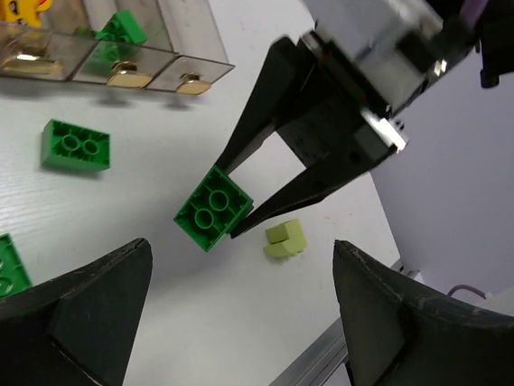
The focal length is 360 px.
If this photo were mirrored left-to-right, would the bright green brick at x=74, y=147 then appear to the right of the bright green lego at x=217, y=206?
Yes.

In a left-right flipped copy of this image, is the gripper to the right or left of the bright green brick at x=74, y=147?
Left.

